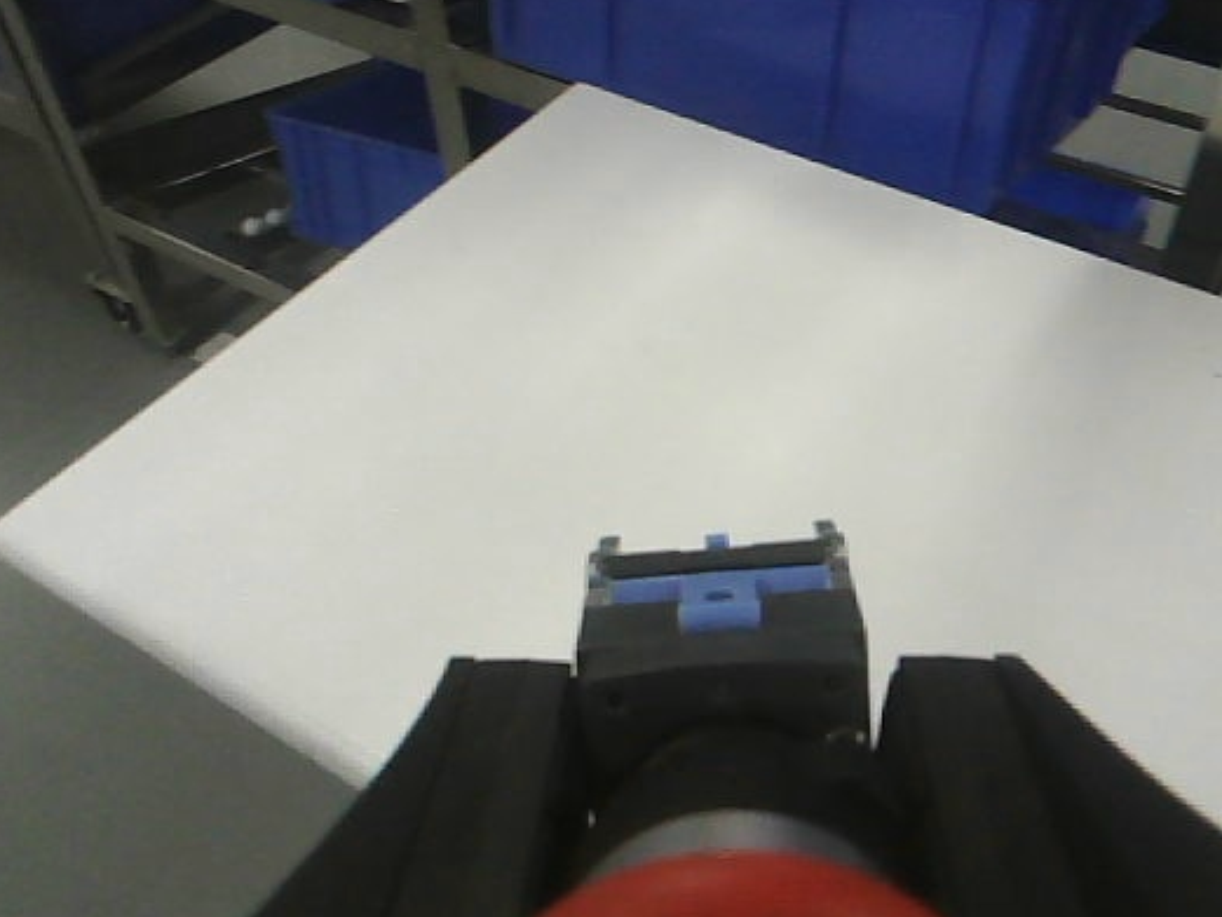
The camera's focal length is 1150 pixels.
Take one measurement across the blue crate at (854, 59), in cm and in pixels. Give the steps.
Actual size ≈ 50.9 cm
Edges: (514, 59), (1119, 59)
Size in pixels = 1119 - 514 = 605 px
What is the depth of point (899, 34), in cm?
79.2
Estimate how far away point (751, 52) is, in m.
0.855
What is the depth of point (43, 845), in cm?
121.4
